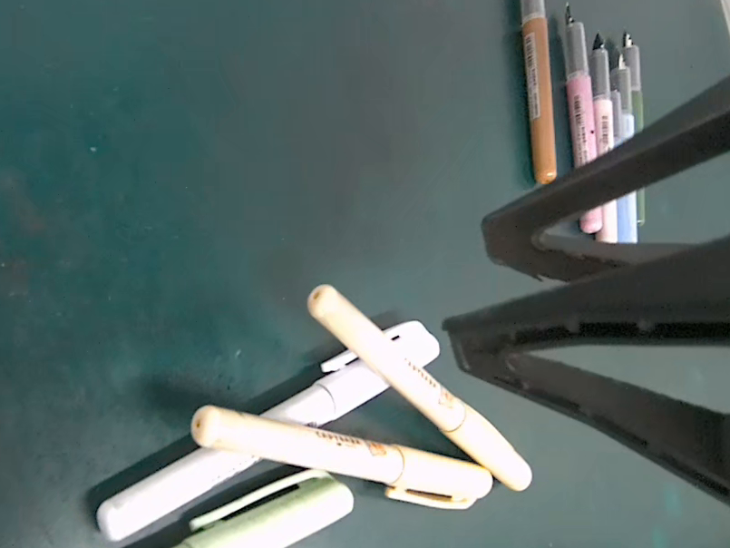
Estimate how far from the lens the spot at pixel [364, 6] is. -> 10.5 inches
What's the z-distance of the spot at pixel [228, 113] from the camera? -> 8.1 inches
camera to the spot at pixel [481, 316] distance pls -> 5.9 inches
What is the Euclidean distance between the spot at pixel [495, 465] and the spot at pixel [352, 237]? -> 4.0 inches
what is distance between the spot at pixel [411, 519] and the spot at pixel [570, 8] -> 11.8 inches
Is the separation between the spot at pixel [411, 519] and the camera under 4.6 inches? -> no
